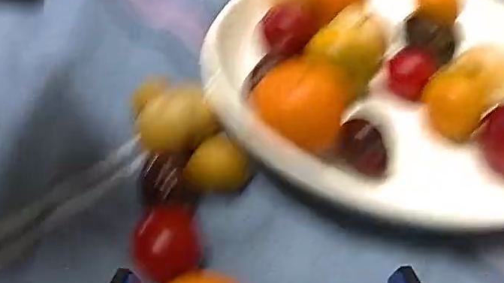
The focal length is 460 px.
Please work out how wide the dark brown fruit seen at column 363, row 147 is.
A. 2.2 centimeters
B. 3.4 centimeters
A.
What's the z-distance of the dark brown fruit seen at column 363, row 147 from the camera?
A. 20.5 centimeters
B. 14.0 centimeters
A.
If you measured straight from the dark brown fruit seen at column 363, row 147 to the small red tomato seen at column 167, row 249 with a ruler, what would you get?
A. 4.5 centimeters
B. 9.6 centimeters
C. 6.5 centimeters
B.
I'm trying to figure out if the small red tomato seen at column 167, row 249 or the white plate seen at column 438, row 185 is closer to the camera. Which?
A. the small red tomato
B. the white plate
A.
